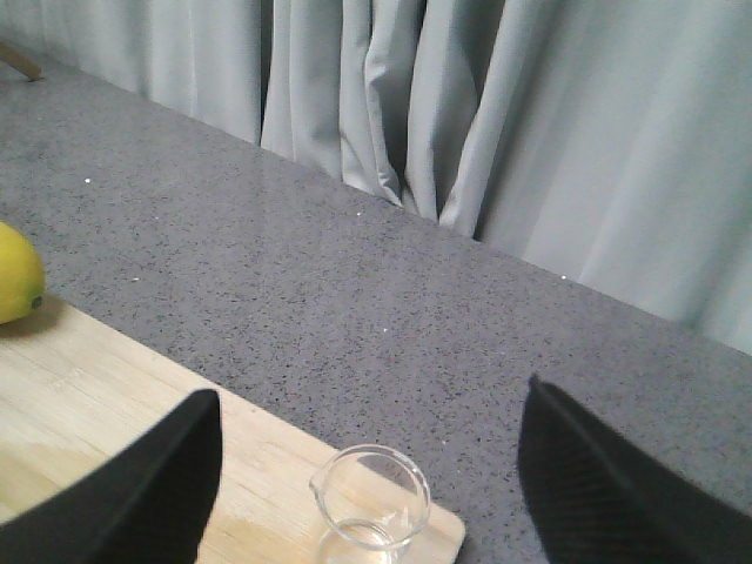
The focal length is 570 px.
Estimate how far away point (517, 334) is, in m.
0.477
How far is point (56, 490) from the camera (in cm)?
28.6
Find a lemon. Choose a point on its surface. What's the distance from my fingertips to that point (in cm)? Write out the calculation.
Where the fingertips would meet: pixel (383, 425), depth ≈ 11.7 cm
Lemon: pixel (21, 270), depth ≈ 34.8 cm
Forward = object depth - fingertip depth = 34.8 - 11.7 = 23.1 cm
Right of the fingertips ≈ -21.6 cm
Down from the fingertips ≈ -3.1 cm
Distance = √(forward² + right² + down²) = √(23.1² + (-21.6)² + (-3.1)²) = 31.8 cm
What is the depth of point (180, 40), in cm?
70.7
